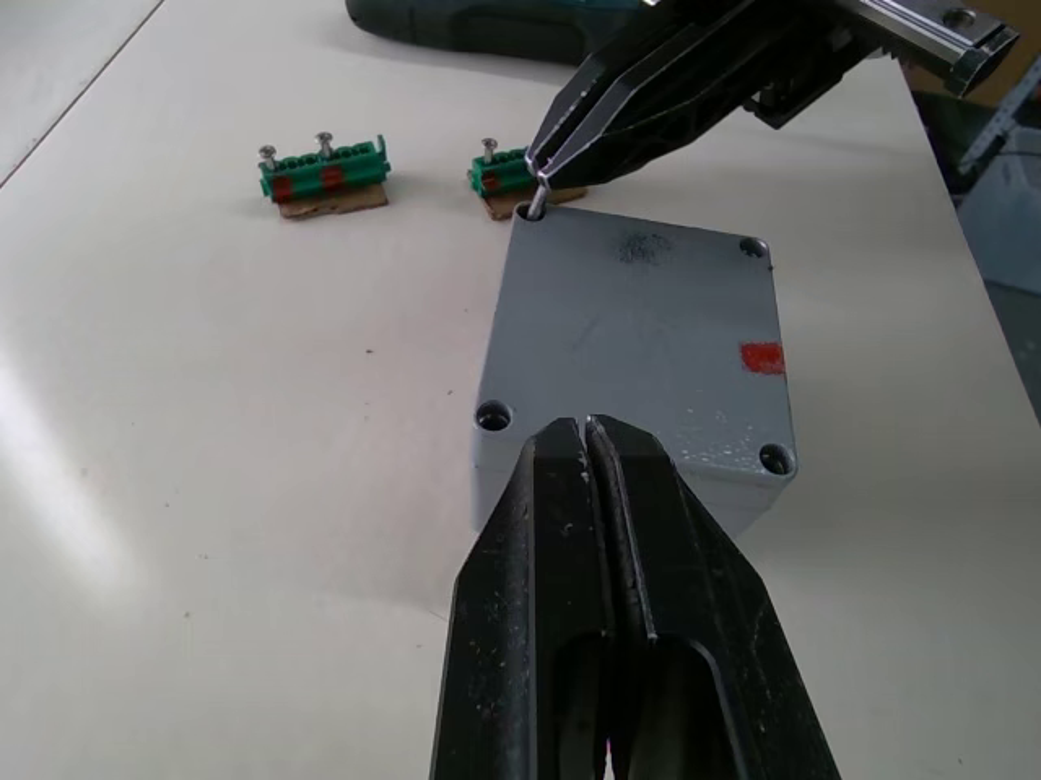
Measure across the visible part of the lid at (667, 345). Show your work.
True size ≈ 7.0 cm
Opposite edges: (492, 336), (781, 352)
Size in the image = √((781 − 492)² + (352 − 336)²) = 289 px
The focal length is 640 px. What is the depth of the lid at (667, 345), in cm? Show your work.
Distance = focal length × true size ÷ size in the image = 640 × 7.0 ÷ 289 = 15.5 cm
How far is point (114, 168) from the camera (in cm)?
25.5
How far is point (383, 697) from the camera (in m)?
0.16
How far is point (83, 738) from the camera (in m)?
0.15
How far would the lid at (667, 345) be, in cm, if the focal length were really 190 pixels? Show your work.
Distance = focal length × true size ÷ size in the image = 190 × 7.0 ÷ 289 = 4.6 cm
